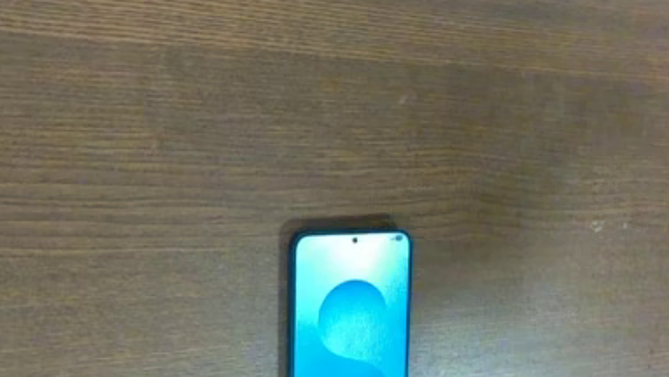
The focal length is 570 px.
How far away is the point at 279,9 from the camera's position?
12.19 inches

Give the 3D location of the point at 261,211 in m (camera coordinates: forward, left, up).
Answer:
(0.308, 0.040, -0.012)

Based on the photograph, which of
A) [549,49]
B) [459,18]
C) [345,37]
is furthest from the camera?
[549,49]

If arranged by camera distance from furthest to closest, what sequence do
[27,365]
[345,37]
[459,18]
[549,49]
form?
[549,49] > [459,18] > [345,37] > [27,365]

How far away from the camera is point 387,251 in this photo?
33.3cm

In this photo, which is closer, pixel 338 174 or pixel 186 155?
pixel 186 155

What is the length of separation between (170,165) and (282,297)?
0.096 m

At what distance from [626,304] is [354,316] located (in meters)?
0.234

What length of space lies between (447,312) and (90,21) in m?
0.267

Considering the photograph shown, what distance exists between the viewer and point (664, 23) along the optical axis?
45.0 centimetres

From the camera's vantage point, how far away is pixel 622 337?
44.3 centimetres

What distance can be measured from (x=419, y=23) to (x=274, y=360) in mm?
214

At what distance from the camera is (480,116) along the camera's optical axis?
0.375 m

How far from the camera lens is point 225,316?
0.984 feet

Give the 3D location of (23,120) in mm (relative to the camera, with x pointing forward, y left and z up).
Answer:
(251, 146, 33)

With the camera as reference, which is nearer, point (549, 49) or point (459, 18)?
point (459, 18)

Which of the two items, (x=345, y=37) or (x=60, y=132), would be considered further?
(x=345, y=37)

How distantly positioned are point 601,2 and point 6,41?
1.235 ft

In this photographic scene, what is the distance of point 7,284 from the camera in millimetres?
249

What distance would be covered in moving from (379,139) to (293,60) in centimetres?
6.9

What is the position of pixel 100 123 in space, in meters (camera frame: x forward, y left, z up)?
(0.268, 0.114, 0.032)

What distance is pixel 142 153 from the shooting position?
0.277 meters

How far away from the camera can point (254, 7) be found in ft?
0.995
